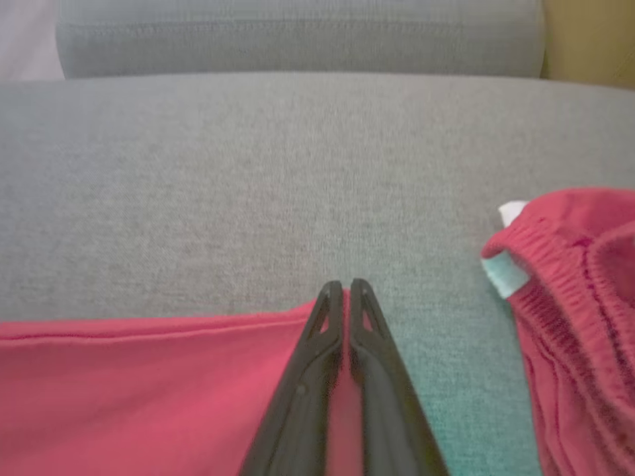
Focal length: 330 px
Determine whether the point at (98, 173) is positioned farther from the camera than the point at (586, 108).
No.
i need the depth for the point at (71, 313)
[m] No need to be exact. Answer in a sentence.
Looking through the camera, the point at (71, 313) is about 0.14 metres away.
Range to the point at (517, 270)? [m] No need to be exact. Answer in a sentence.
The point at (517, 270) sits 0.13 metres from the camera.
